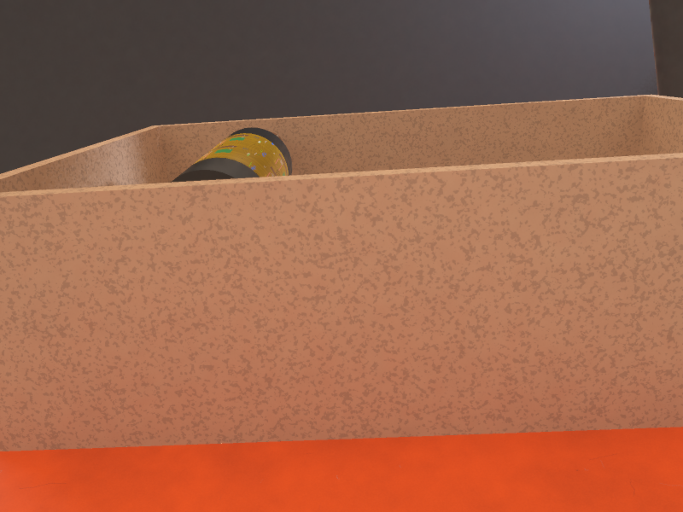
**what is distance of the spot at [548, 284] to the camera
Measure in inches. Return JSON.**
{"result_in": 12.9}

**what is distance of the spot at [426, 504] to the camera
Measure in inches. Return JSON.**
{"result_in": 12.2}

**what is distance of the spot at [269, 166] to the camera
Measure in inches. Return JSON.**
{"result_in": 18.3}

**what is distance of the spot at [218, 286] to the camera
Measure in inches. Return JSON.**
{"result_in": 13.2}

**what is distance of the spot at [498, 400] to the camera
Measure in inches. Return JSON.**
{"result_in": 14.0}

